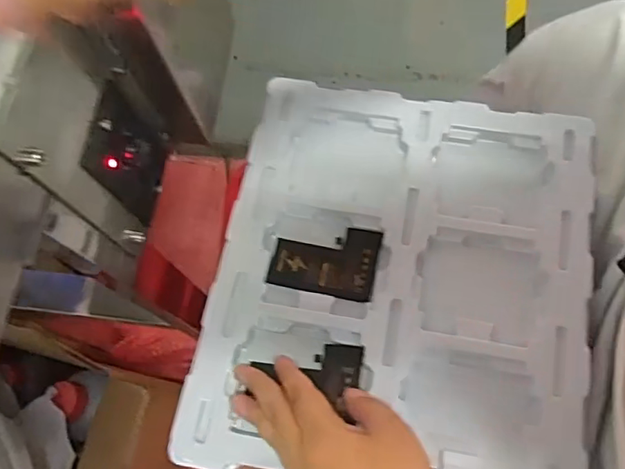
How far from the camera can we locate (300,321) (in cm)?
40.1

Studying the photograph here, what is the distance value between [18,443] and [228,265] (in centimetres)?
38.9

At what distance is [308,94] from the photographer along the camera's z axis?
463 millimetres

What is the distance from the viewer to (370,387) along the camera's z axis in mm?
382

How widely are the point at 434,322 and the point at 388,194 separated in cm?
10.7

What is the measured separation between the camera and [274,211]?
0.432 metres

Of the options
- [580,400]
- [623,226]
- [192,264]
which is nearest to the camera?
[580,400]

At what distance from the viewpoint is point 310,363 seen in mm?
396

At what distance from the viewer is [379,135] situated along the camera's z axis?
46.0 centimetres

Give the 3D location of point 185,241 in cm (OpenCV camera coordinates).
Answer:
(-23.5, 1.3, 102.2)

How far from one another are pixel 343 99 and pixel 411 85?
72.3cm

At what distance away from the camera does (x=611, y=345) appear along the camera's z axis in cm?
37.8

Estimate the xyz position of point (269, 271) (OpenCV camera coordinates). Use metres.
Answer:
(-0.033, 0.029, 0.422)

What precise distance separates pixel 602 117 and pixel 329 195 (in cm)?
24.7

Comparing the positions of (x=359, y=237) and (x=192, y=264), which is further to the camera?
(x=192, y=264)

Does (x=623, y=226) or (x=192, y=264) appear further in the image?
(x=192, y=264)

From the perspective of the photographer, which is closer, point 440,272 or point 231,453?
point 231,453

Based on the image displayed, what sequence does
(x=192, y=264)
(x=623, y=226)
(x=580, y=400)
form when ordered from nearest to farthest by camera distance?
1. (x=580, y=400)
2. (x=623, y=226)
3. (x=192, y=264)

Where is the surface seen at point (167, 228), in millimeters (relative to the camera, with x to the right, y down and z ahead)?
(-265, -10, 1009)

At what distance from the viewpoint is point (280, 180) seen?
44.2 cm

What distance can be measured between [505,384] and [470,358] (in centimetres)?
2.9

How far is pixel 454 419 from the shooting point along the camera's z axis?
37.2 centimetres
